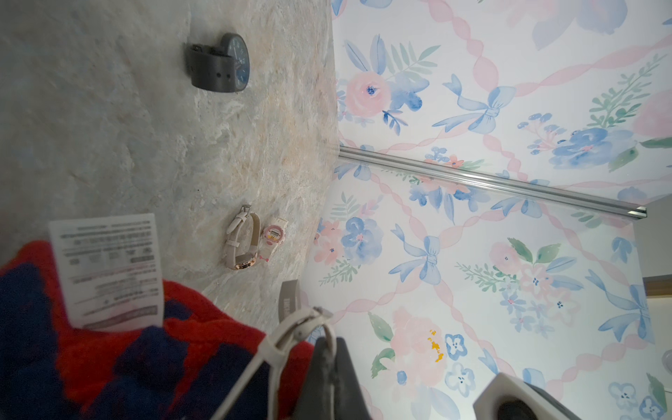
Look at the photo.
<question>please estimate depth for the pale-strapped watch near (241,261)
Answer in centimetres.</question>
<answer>Approximately 26.8 cm.</answer>
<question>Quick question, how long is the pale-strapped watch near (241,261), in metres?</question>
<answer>Somewhere around 0.070 m.</answer>
